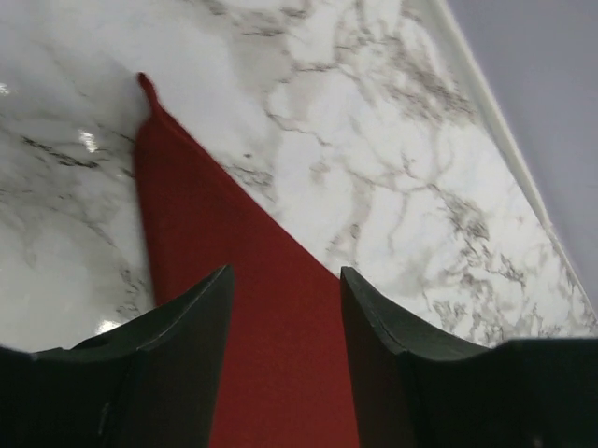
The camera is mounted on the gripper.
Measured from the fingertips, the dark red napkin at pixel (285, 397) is one hundred seventy-eight millimetres away.
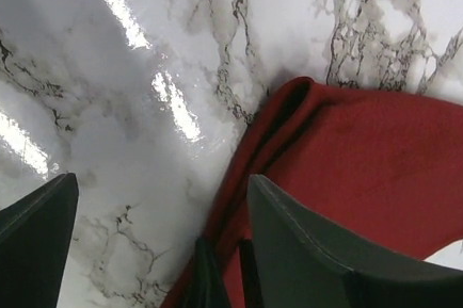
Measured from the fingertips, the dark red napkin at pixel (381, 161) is two hundred twenty millimetres away.
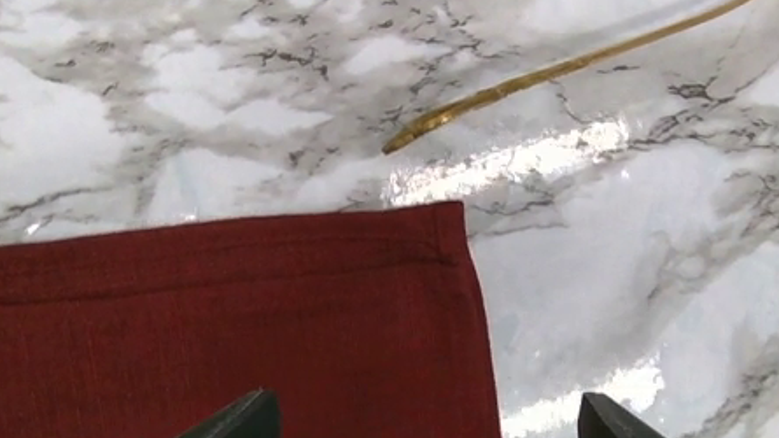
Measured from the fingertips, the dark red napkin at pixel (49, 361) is one hundred twenty millimetres away.
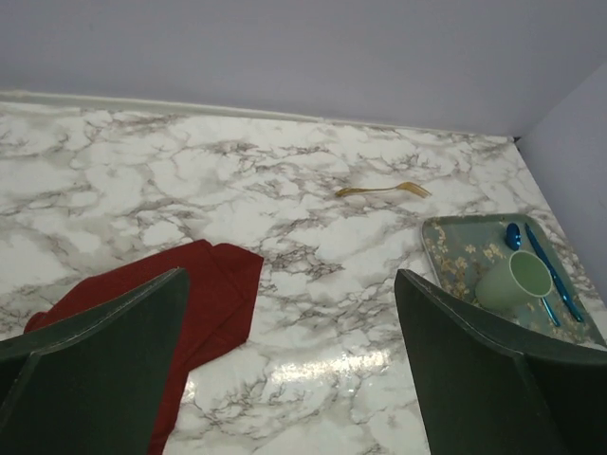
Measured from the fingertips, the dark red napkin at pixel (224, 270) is four hundred twenty-one millimetres away.
